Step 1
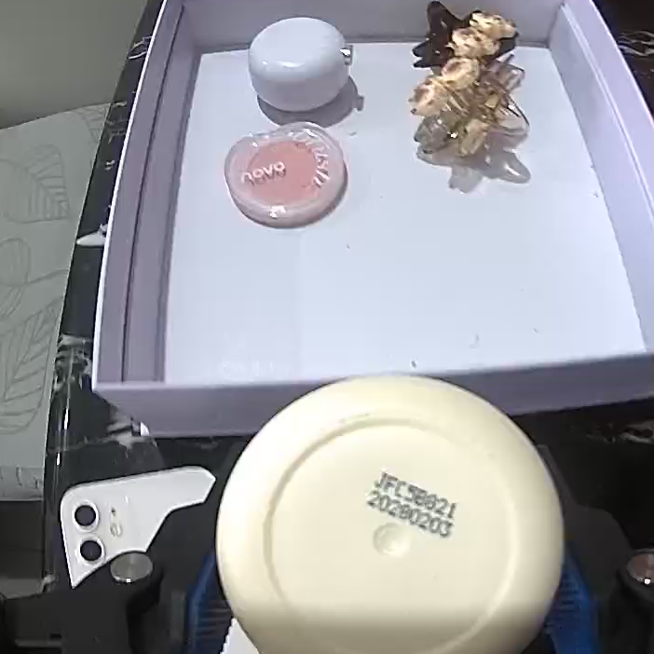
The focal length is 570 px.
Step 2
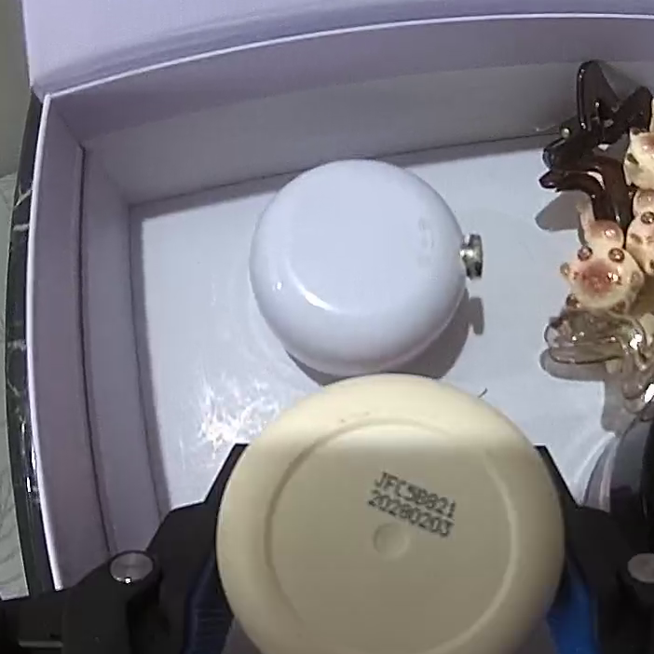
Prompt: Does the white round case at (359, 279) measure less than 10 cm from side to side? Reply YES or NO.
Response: YES

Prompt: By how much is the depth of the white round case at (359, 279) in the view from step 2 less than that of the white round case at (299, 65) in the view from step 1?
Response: 12.8 cm

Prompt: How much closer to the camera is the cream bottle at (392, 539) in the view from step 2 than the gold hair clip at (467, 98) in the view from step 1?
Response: 17.2 cm

